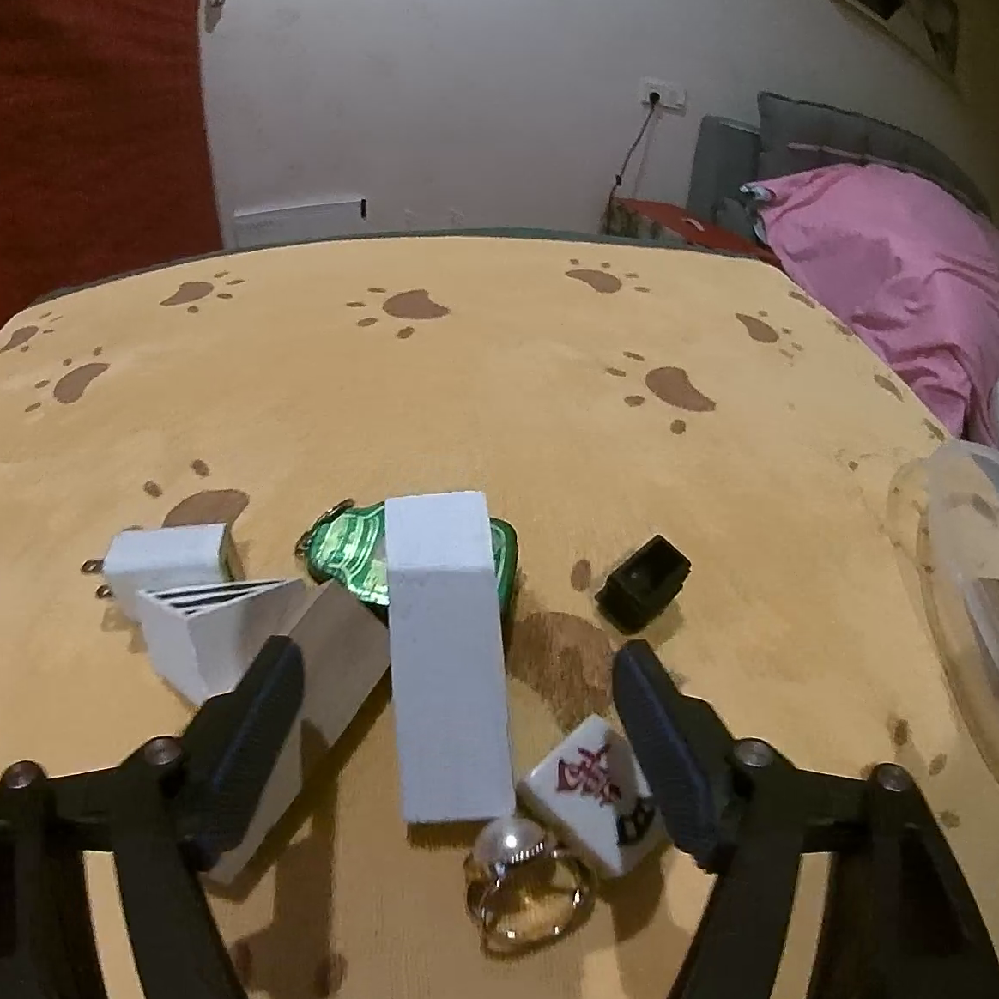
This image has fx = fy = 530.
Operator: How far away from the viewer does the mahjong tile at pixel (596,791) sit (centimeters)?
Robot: 11.8 cm.
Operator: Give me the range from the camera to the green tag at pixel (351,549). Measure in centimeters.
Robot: 16.6 cm.
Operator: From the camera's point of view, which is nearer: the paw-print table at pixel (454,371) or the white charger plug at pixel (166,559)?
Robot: The white charger plug.
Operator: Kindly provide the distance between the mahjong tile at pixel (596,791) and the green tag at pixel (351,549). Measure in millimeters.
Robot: 103 mm.
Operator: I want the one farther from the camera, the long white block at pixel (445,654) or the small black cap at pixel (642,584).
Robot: The small black cap.
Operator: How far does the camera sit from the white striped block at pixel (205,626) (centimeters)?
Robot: 12.9 cm.
